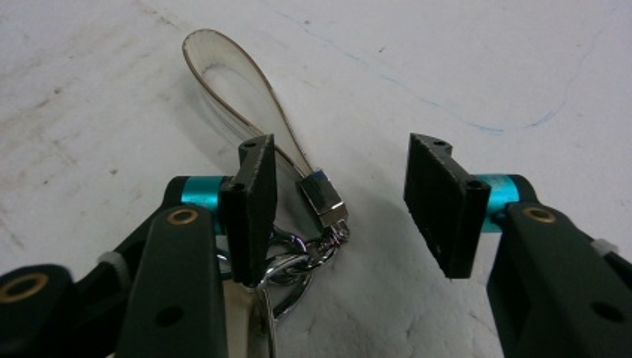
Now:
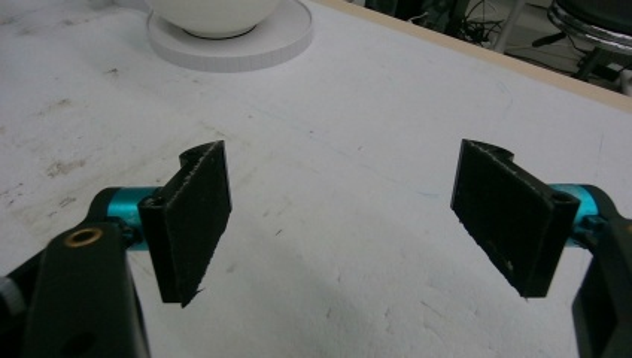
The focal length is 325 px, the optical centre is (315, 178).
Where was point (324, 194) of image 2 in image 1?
[319, 122]
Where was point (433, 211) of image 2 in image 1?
[493, 156]
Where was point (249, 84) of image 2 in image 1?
out of view
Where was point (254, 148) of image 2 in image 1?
[214, 44]
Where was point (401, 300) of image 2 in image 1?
[434, 307]
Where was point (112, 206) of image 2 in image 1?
on the gripper
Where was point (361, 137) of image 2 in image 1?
[385, 34]
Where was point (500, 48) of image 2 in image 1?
out of view
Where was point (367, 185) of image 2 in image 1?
[389, 110]
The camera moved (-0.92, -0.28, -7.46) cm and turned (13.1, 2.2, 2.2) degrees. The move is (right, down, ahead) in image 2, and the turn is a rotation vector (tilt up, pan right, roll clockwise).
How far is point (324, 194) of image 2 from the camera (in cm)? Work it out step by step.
Same point in image 1: (319, 122)
Lens distortion: small
Corrected for the turn = (319, 122) rotated by (-13.1, -2.2, -2.2) degrees = (306, 197)
Parallax in x = 306 - 324 = -18 px
Pixels from centre = 306 - 315 = -9 px
Depth = (focal length * move right - pixels from centre * move ahead) / parallax = (325 * (-0.92) - (-9) * (-7.46)) / (-18) = (-299 - 67.14) / (-18) = -366.14 / (-18) = 20.3 cm
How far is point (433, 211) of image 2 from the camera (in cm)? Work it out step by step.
Same point in image 1: (493, 156)
Lens distortion: small
Corrected for the turn = (493, 156) rotated by (-13.1, -2.2, -2.2) degrees = (479, 224)
Parallax in x = 479 - 433 = 46 px
Pixels from centre = 479 - 315 = 164 px
Depth = (focal length * move right - pixels from centre * move ahead) / parallax = (325 * (-0.92) - 164 * (-7.46)) / 46 = (-299 - (-1223.44)) / 46 = 924.44 / 46 = 20.1 cm
